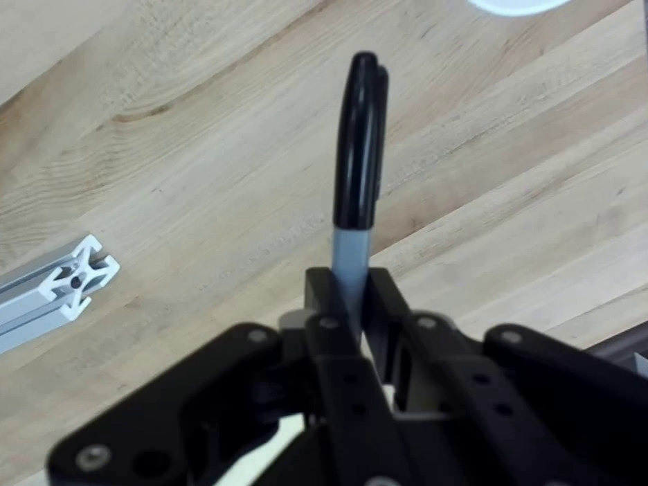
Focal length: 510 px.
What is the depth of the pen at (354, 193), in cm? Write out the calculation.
Real span ≈ 1.4 cm
Opposite edges: (334, 192), (379, 196)
Span in pixels = √((379 - 334)² + (196 - 192)²) = 45 px
Distance = focal length × real span / span in pixels = 510 × 1.4 / 45 = 15.9 cm
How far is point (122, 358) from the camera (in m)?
0.449
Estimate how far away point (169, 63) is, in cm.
29.9
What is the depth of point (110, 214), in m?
0.355
